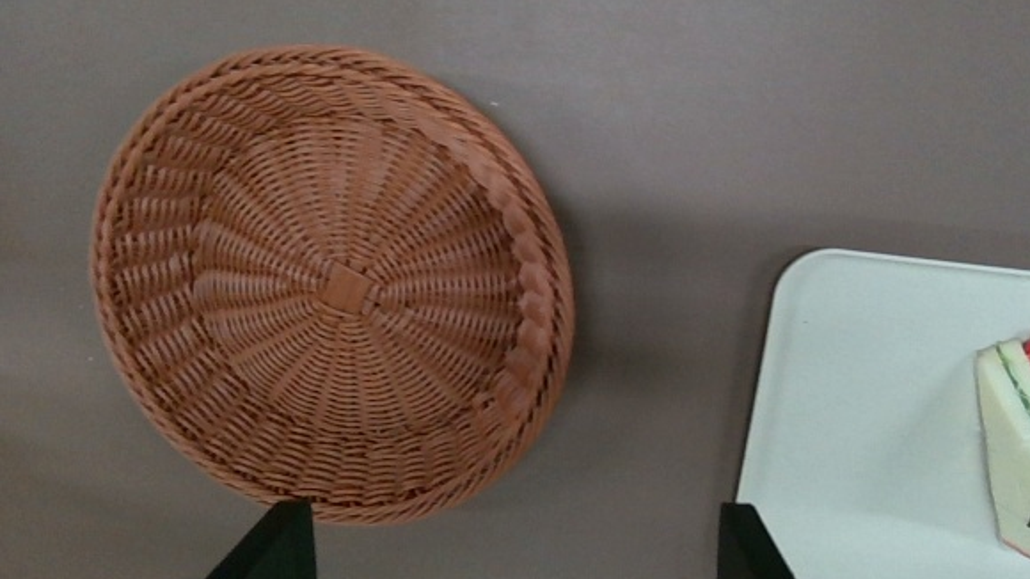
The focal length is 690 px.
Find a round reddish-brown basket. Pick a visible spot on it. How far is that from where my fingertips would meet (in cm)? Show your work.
Where the fingertips would meet: pixel (522, 510), depth ~ 16.3 cm
Round reddish-brown basket: pixel (332, 285), depth ~ 44.4 cm
Ahead = object depth - fingertip depth = 44.4 - 16.3 = 28.1 cm
Right of the fingertips ~ -14.3 cm
Down from the fingertips ~ -5.6 cm
Distance = sqrt(ahead**2 + right**2 + down**2) = sqrt(28.1**2 + (-14.3)**2 + (-5.6)**2) = 32.0 cm
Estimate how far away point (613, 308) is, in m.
0.45
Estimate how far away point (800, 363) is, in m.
0.45
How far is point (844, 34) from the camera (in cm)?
39.7
